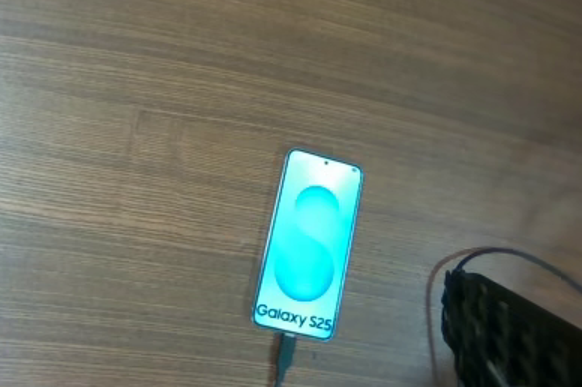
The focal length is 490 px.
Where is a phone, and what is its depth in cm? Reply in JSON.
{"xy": [320, 188], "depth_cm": 41.4}
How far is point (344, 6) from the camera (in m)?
0.461
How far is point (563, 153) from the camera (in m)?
0.480
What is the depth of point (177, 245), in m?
0.389
